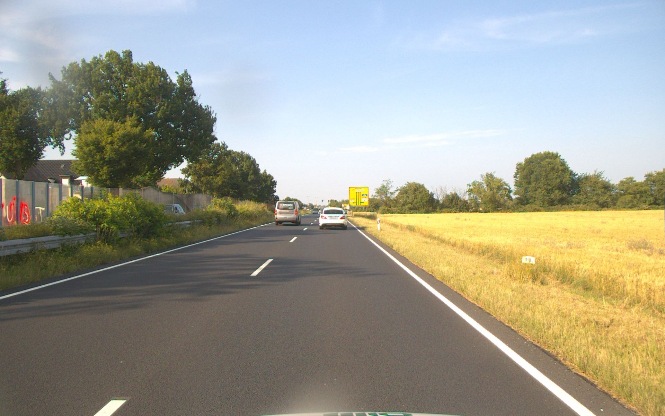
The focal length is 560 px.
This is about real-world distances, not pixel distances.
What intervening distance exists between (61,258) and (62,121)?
34760 mm

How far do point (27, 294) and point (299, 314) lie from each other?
4978mm

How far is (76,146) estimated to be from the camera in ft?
197

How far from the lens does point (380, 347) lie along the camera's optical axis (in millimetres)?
6215

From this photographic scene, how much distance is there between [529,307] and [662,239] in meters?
24.0

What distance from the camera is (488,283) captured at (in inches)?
440

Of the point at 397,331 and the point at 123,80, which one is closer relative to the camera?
the point at 397,331

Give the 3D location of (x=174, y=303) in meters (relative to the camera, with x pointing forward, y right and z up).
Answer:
(8.83, -2.58, -1.48)

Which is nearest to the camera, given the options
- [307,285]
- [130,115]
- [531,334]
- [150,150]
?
[531,334]

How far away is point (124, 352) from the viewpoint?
229 inches

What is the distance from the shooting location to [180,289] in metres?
10.2

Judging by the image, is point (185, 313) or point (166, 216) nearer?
point (185, 313)

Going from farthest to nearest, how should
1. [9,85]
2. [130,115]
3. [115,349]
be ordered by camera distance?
1. [130,115]
2. [9,85]
3. [115,349]

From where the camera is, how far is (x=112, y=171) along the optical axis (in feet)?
196

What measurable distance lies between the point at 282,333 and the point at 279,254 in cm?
1100

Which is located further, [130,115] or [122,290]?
[130,115]

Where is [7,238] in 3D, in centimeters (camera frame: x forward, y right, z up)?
(1216, -718, -70)

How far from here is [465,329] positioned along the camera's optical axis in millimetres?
7121

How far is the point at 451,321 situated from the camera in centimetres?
757

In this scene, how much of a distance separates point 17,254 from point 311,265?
684cm

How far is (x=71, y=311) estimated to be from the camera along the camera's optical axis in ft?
26.2

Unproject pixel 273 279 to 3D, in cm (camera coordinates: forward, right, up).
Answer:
(1174, -135, -150)

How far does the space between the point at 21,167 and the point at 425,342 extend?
46.9m
